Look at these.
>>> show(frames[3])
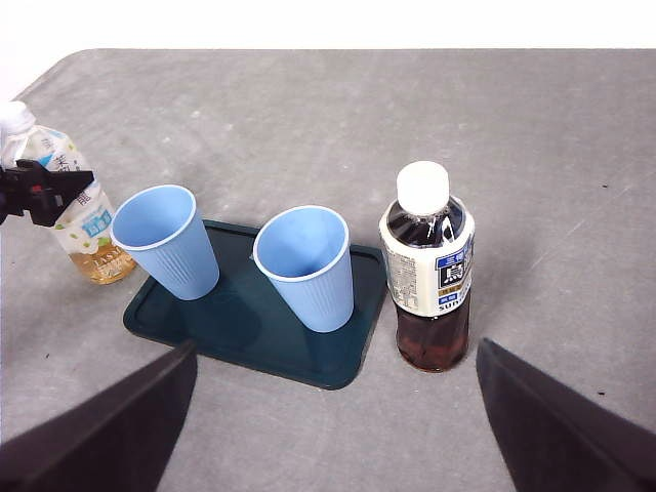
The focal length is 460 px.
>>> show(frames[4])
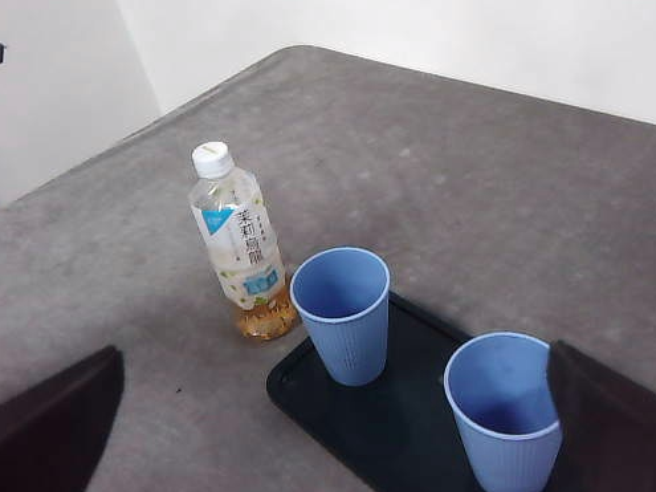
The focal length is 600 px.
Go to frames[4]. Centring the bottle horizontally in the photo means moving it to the right.
